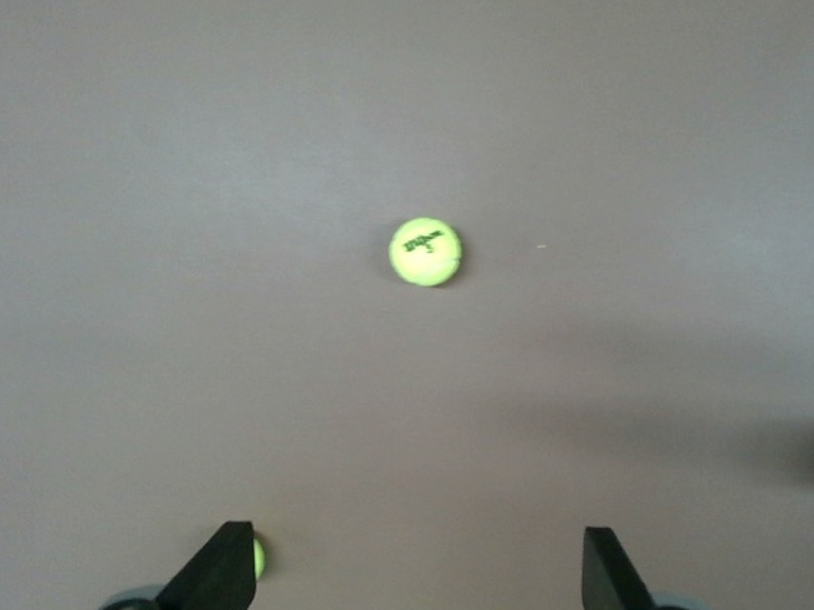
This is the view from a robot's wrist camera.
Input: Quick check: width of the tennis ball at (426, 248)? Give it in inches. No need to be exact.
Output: approximately 3 inches
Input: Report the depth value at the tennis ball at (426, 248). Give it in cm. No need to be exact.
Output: approximately 54 centimetres
